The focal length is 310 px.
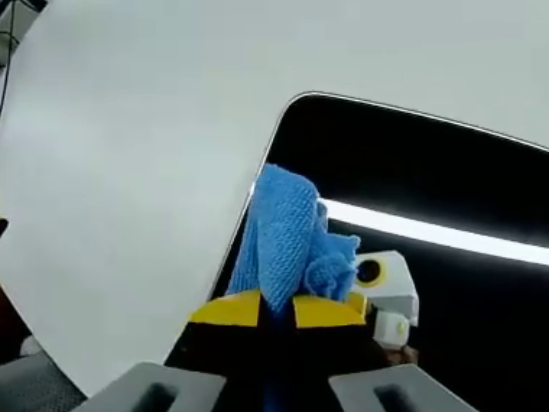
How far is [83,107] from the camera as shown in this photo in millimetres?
218

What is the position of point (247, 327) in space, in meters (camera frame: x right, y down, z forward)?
(-0.007, 0.036, 0.085)

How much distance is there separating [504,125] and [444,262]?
8.1cm

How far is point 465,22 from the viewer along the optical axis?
0.14 m

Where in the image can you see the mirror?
(503, 195)

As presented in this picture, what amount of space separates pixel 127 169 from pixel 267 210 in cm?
12.3

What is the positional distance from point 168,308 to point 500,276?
0.17 metres

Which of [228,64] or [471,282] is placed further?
[228,64]

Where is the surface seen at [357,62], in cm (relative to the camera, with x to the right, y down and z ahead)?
(4.9, -8.0, 15.6)

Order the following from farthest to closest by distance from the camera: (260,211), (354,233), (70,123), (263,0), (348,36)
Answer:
(70,123) → (263,0) → (348,36) → (354,233) → (260,211)

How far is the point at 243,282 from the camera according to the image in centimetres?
11.3

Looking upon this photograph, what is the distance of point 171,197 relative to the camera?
171 mm

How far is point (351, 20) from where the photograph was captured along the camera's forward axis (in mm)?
164

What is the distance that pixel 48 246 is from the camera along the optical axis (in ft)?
0.64

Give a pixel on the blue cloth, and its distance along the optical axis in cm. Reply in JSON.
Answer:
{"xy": [286, 239], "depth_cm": 10.6}

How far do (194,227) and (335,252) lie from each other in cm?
8.5

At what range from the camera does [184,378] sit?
62 millimetres

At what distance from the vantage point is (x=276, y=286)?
0.332ft

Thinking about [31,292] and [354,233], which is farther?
[31,292]
